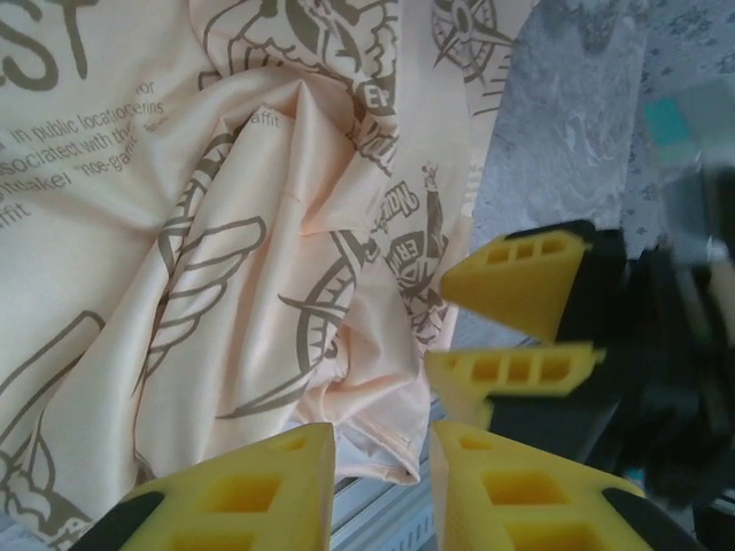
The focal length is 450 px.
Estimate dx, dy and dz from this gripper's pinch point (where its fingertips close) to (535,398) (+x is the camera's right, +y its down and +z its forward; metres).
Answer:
(0.049, 0.003, 0.045)

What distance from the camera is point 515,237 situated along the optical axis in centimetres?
20.5

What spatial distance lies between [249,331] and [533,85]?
0.334 m

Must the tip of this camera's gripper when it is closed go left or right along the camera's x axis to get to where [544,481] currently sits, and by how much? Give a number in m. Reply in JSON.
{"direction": "right", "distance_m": 0.025}

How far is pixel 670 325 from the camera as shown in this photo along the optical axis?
0.142 metres

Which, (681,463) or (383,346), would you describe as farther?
(383,346)

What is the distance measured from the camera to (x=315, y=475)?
7.1cm

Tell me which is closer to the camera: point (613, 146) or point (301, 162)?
point (301, 162)

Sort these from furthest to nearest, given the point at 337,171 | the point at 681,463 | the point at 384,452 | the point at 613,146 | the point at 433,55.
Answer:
the point at 613,146
the point at 384,452
the point at 433,55
the point at 337,171
the point at 681,463

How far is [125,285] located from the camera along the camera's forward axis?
0.506 ft

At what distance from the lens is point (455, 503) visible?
2.58 inches

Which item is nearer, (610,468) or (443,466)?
(443,466)

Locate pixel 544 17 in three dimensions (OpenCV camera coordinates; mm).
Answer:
(140, -211, 364)

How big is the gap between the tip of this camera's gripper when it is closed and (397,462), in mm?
238

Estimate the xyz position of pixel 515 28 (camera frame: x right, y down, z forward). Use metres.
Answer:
(0.105, -0.184, 0.330)

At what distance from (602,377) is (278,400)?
0.328 ft

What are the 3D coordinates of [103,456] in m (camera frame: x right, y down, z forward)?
(-0.082, 0.055, 0.136)

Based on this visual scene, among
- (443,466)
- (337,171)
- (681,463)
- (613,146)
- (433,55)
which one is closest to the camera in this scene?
(443,466)

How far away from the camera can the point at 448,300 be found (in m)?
0.214

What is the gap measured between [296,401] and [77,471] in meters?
0.069

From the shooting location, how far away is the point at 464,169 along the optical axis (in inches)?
9.85

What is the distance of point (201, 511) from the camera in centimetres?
6.0

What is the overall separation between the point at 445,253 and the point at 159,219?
126 millimetres

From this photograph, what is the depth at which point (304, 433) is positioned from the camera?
83 mm

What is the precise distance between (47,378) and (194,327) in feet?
0.168

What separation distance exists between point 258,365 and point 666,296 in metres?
0.138

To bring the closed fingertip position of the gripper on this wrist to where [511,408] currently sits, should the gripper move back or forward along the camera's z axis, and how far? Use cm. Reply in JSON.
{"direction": "forward", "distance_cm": 4.6}
